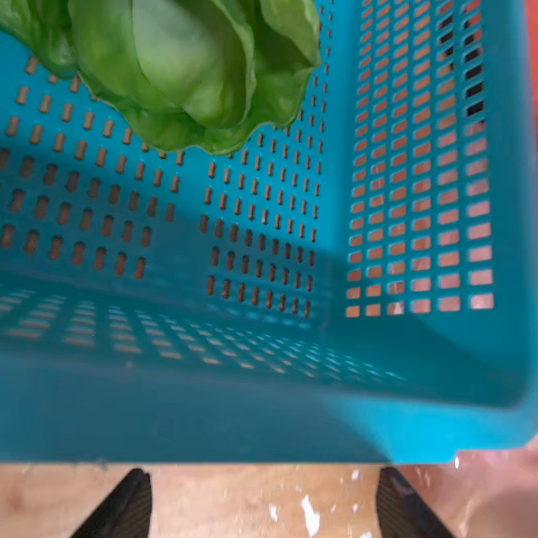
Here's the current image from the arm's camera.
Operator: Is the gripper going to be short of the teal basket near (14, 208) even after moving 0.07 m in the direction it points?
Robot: yes
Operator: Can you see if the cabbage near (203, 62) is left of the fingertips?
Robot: yes
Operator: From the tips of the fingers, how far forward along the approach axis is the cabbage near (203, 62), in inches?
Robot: Still 4 in.
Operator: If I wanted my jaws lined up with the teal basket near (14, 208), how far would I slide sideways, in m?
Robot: That's 0.10 m left.
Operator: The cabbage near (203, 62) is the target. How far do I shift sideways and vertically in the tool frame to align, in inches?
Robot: Go 1 in left and 4 in up.
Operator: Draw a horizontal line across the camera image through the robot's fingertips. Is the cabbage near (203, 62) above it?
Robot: Yes.
